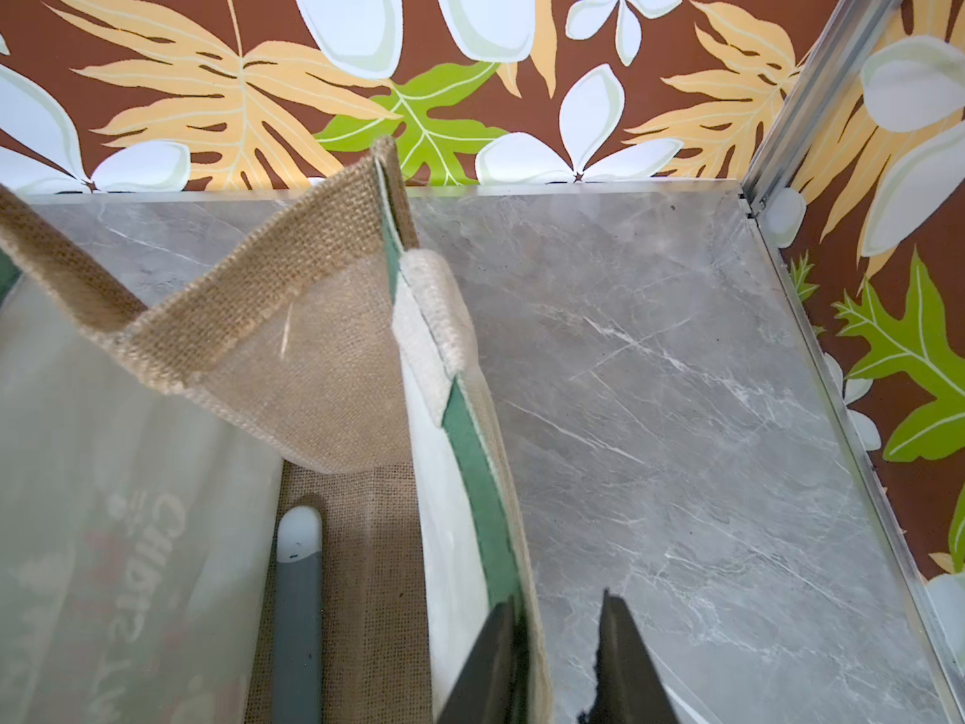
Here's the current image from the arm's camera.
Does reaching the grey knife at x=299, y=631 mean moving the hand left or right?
Left.
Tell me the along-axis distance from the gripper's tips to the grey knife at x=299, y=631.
~10.8 cm.
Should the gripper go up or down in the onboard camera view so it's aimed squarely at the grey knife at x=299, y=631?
Down.
